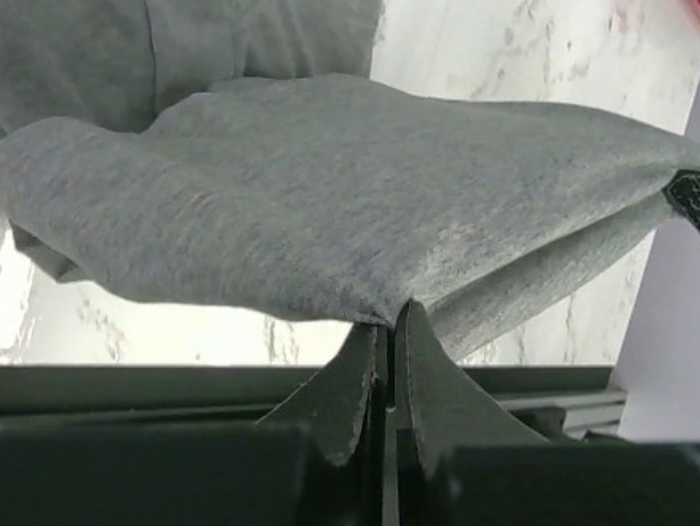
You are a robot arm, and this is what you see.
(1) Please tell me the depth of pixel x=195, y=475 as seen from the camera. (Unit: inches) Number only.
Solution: 1.3
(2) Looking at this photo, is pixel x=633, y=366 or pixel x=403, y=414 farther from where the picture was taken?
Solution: pixel x=633, y=366
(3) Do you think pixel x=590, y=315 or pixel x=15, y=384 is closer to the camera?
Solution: pixel x=15, y=384
